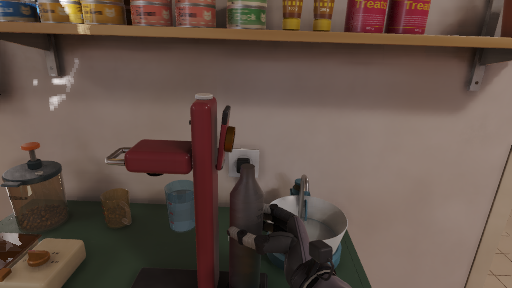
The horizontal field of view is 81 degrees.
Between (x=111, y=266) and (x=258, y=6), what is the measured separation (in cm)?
60.2

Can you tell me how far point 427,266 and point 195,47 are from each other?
0.94m

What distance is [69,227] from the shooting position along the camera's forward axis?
758mm

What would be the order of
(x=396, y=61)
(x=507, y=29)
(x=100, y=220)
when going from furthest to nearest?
(x=100, y=220) → (x=396, y=61) → (x=507, y=29)

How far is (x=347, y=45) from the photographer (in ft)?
2.36

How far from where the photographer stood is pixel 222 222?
31.45 inches

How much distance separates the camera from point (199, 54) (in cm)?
73.7

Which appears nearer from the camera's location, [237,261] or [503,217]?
[237,261]

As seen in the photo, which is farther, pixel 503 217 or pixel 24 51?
pixel 503 217

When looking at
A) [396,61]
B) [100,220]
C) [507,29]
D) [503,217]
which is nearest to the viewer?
[507,29]

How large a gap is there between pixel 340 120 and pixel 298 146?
0.13 m

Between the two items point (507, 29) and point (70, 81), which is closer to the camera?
point (507, 29)

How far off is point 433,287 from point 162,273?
85.5 cm

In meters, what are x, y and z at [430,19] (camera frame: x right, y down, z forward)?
(0.405, -0.289, 0.696)

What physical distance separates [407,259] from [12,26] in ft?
3.71

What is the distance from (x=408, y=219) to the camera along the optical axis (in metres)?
0.87

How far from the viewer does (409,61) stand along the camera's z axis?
0.73 m

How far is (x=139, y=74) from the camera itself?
75.8cm

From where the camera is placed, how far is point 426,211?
2.833 ft

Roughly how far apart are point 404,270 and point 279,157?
1.795 feet

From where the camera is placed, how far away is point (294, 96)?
30.11 inches

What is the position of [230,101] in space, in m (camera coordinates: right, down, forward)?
(-0.066, -0.110, 0.774)

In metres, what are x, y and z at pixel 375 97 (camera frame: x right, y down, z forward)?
(0.303, -0.118, 0.759)
